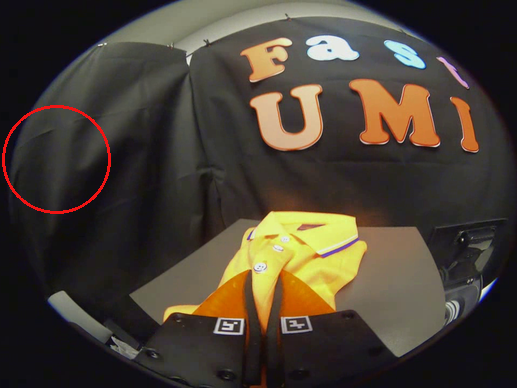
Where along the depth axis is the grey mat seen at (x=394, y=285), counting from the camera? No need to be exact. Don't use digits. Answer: Fourteen centimetres
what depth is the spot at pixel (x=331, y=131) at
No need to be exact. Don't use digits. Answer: Sixty centimetres
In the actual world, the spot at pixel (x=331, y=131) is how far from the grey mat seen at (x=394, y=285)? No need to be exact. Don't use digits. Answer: Sixty-four centimetres
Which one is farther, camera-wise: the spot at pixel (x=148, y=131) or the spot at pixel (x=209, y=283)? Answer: The spot at pixel (x=148, y=131)
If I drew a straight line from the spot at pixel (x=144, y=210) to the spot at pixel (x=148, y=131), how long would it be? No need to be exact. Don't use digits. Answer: Thirty-three centimetres
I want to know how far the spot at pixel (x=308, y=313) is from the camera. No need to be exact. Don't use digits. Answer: Seven centimetres
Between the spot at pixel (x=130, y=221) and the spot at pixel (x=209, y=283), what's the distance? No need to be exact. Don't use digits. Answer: Forty-five centimetres
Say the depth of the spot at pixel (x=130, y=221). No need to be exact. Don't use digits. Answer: Forty-eight centimetres
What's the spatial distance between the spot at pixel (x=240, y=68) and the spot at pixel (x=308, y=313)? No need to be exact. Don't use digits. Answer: Ninety-eight centimetres
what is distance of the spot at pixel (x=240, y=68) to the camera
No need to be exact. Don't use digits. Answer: Sixty-four centimetres
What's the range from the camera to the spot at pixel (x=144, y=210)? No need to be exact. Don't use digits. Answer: Fifty-three centimetres
